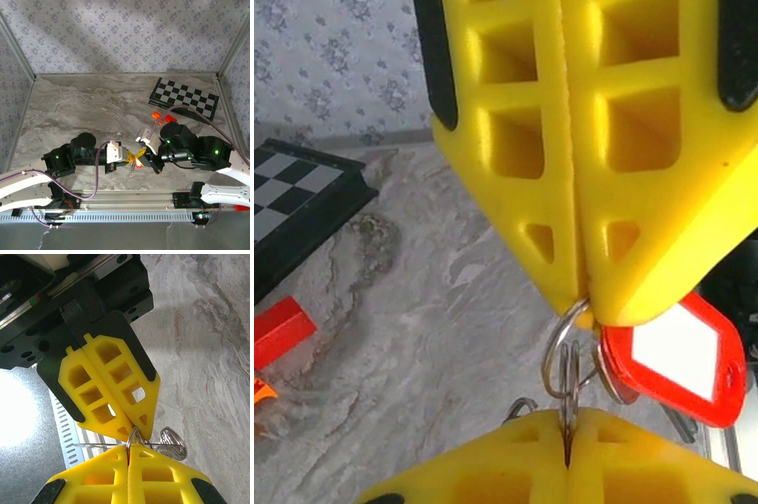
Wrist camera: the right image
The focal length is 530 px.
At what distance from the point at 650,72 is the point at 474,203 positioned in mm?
528

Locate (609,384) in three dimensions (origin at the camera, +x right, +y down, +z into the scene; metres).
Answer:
(0.017, 0.021, 0.084)

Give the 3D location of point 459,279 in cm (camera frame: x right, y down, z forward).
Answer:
(-4.3, 2.6, 50.5)

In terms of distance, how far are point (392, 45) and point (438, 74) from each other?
2.210ft

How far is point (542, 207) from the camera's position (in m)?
0.073

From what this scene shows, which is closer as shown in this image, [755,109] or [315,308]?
[755,109]

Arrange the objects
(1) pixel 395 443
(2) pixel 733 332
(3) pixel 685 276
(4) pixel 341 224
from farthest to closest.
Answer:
(4) pixel 341 224 > (1) pixel 395 443 > (2) pixel 733 332 > (3) pixel 685 276

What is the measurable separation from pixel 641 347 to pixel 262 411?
439mm

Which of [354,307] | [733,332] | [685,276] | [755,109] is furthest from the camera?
[354,307]

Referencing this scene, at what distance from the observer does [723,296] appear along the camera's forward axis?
0.408 metres

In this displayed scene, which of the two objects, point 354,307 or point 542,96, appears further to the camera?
point 354,307

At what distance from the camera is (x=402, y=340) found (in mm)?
467

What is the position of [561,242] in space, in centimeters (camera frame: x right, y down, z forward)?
(0.8, -0.1, 7.3)

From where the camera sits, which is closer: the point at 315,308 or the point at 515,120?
the point at 515,120

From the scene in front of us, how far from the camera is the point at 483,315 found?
46.7 centimetres

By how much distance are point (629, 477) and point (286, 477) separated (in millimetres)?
398

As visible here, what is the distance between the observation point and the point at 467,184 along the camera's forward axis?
0.080 m

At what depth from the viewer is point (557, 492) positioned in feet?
0.211

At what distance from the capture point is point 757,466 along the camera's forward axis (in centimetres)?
32.7

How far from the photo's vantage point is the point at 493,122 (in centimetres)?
7.6

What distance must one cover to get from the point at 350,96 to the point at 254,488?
53.1 centimetres

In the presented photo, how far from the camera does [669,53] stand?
66 mm

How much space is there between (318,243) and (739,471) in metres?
0.464
